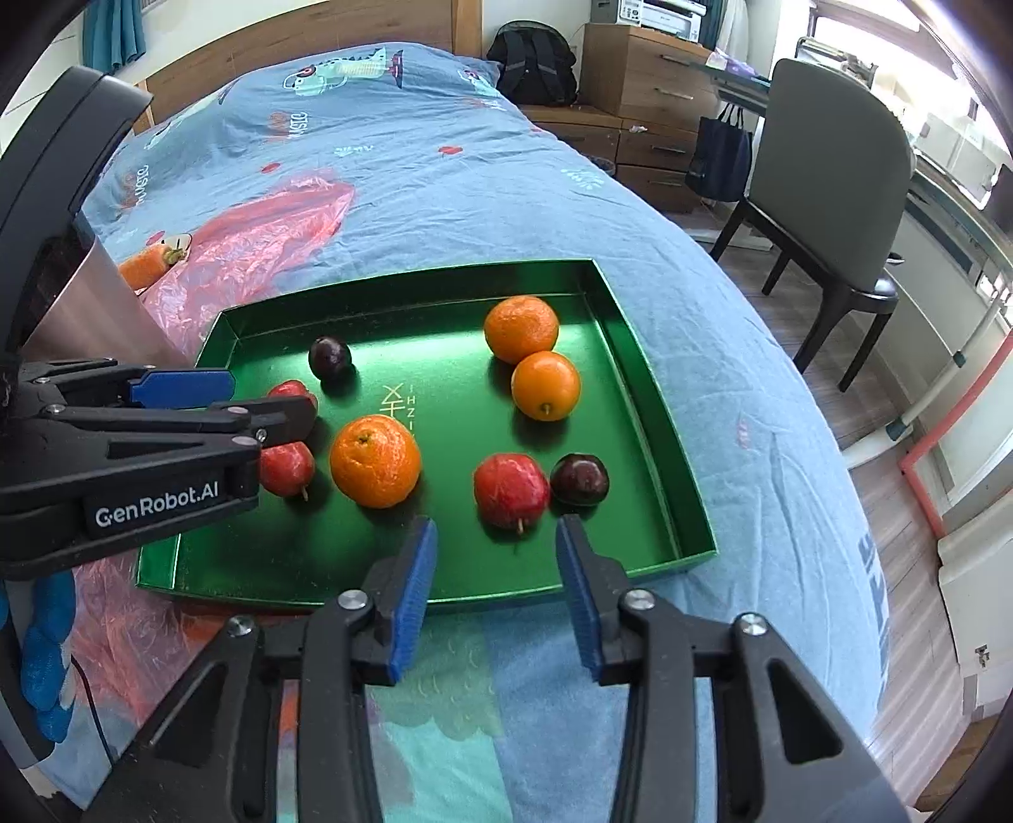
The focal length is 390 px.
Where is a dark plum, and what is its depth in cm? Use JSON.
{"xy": [580, 480], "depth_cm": 17.7}
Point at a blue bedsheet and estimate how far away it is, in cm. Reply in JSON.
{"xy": [412, 159], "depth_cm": 49.2}
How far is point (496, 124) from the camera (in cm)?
64.0
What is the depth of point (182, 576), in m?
0.16
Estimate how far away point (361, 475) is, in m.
0.17
